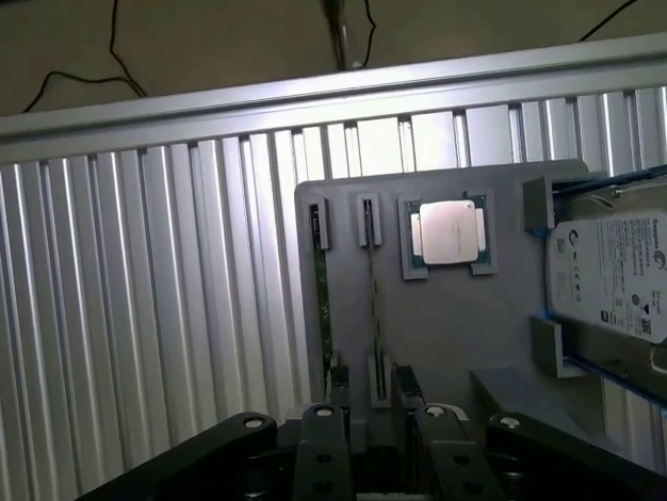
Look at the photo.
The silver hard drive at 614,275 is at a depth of 21.2 centimeters.
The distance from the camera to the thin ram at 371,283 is 30.2 centimeters.
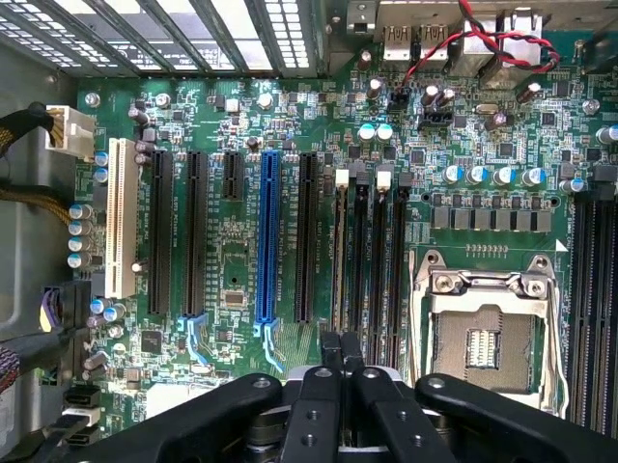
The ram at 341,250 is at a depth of 20.2 centimeters.
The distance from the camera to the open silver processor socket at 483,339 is 19.8 centimeters.
